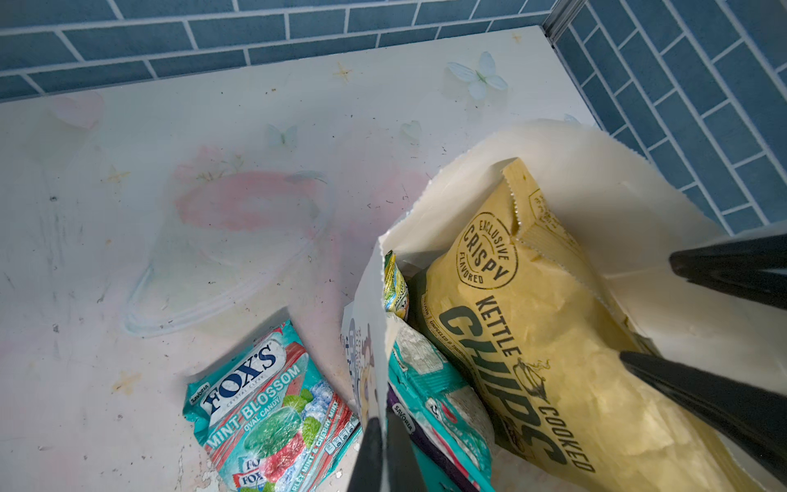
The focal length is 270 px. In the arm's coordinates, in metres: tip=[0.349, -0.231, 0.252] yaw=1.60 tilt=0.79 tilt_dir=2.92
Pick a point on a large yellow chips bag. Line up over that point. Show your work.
Large yellow chips bag: pixel (515, 306)
Where the gripper would land: (328, 380)
Gap right in the picture: about 0.086 m
Gap up in the picture: about 0.047 m
Picture right, in the arm's axes = (cos(yaw), sin(yaw)) = (cos(1.60), sin(1.60)) = (-0.029, 1.000)
Picture up, in the arm's axes = (-sin(yaw), cos(yaw)) = (-1.000, -0.029)
Move = gap right * picture right + gap up * picture up = 0.086 * (-0.029, 1.000) + 0.047 * (-1.000, -0.029) = (-0.049, 0.085) m
Target = tip + move = (0.349, -0.231) + (-0.049, 0.085) = (0.300, -0.146) m
Length of the move = sqrt((-0.049)^2 + 0.085^2) = 0.098 m
Lined up before moving (within 0.02 m)? 0.098 >= 0.02, so no
